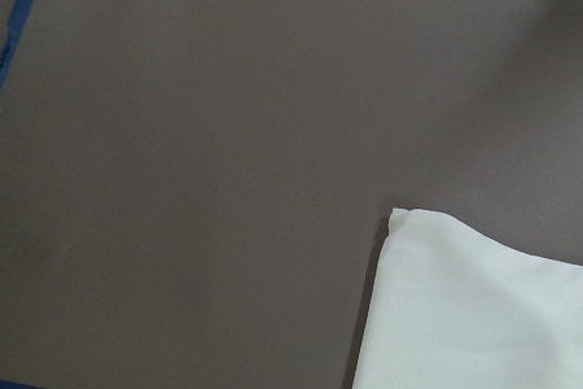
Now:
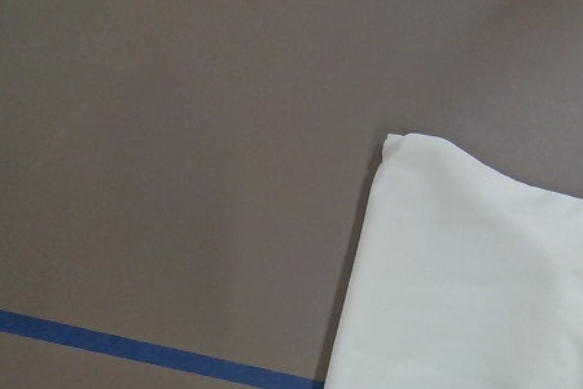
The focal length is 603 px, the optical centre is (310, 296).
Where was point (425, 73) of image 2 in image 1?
[427, 148]
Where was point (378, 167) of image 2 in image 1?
[385, 240]
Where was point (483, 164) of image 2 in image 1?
[485, 233]
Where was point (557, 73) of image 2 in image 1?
[552, 144]
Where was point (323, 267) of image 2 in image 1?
[335, 337]
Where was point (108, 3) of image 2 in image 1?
[130, 92]
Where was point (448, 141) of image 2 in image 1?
[451, 216]
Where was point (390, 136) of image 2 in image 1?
[395, 211]
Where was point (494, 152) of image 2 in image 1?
[494, 221]
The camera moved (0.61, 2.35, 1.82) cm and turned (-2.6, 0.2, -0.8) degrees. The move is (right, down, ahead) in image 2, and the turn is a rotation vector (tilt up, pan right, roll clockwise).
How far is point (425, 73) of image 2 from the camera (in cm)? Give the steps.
Same point in image 1: (427, 148)
Lens distortion: small
Without the rotation = (427, 148) rotated by (2.6, -0.2, 0.8) degrees = (429, 120)
Parallax in y = 120 − 73 = 47 px
Pixels from centre = 120 − 296 = -176 px
Depth = (focal length × move down − pixels from centre × move ahead) ÷ parallax = (603 × 2.35 − (-176) × 1.82) ÷ 47 = (1417.05 − (-320.32)) ÷ 47 = 1737.37 ÷ 47 = 37.0 cm
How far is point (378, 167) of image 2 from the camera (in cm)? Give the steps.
Same point in image 1: (385, 240)
Lens distortion: small
Without the rotation = (385, 240) rotated by (2.6, -0.2, 0.8) degrees = (384, 213)
Parallax in y = 213 − 167 = 46 px
Pixels from centre = 213 − 296 = -83 px
Depth = (focal length × move down − pixels from centre × move ahead) ÷ parallax = (603 × 2.35 − (-83) × 1.82) ÷ 46 = (1417.05 − (-151.06)) ÷ 46 = 1568.11 ÷ 46 = 34.1 cm
